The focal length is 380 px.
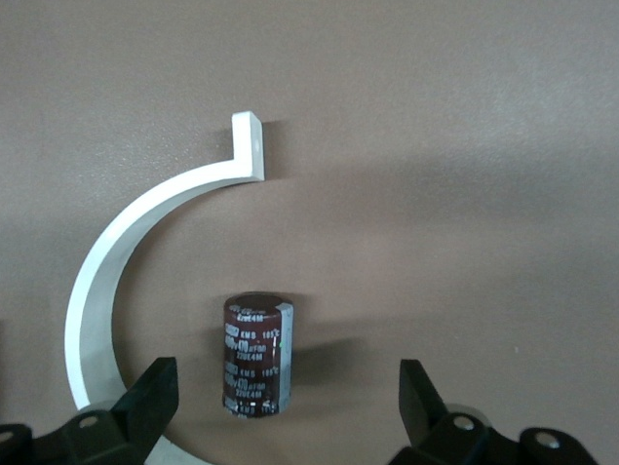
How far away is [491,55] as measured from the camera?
0.522 ft

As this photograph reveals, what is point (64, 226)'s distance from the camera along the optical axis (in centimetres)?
17.5

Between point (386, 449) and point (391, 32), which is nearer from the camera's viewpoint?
point (391, 32)

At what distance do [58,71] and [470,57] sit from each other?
0.583ft

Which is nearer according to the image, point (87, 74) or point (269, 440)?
point (87, 74)

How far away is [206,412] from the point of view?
0.610ft

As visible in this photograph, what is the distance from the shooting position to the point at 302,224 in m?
0.171

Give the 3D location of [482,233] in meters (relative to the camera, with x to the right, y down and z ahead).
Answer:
(0.078, 0.000, 0.169)

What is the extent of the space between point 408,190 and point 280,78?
0.074 m

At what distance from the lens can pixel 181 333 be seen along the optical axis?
0.180 metres

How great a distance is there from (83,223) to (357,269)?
12.8 cm

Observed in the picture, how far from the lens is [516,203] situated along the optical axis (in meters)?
0.167

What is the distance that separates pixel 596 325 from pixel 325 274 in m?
0.129

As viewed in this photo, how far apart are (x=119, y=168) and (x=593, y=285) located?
223 mm

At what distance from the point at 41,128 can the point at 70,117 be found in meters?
0.014

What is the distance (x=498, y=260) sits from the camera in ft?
0.561

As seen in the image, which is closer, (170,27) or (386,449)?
(170,27)

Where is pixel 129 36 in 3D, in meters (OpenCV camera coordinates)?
(-0.077, -0.084, 0.162)

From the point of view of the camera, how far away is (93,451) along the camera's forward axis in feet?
0.285

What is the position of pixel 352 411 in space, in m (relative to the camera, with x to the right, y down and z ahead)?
(0.021, 0.088, 0.184)

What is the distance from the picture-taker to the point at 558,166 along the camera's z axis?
0.540 ft
